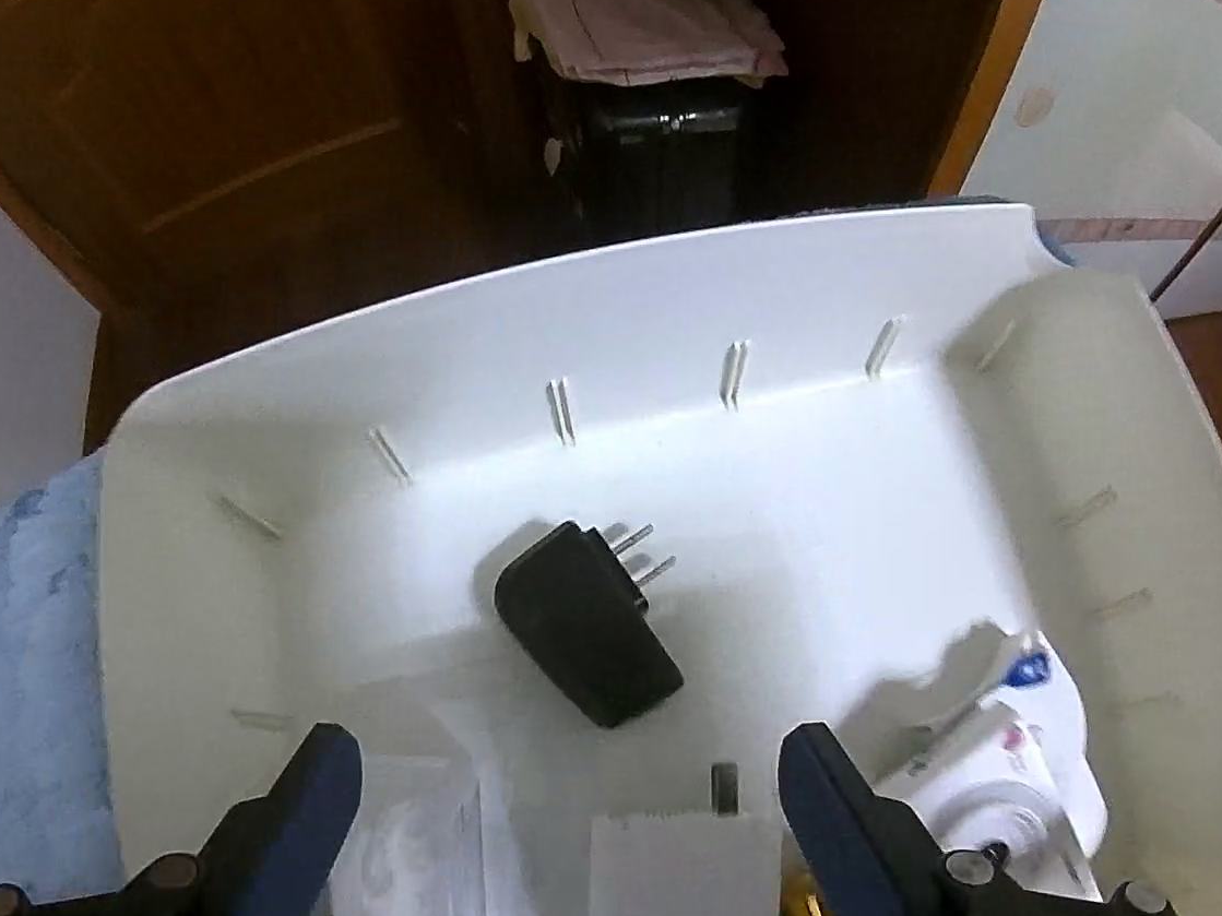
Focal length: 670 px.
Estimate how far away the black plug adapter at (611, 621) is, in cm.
19.3
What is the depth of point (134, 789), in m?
0.128
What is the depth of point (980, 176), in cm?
52.1
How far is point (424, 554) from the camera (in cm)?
22.3
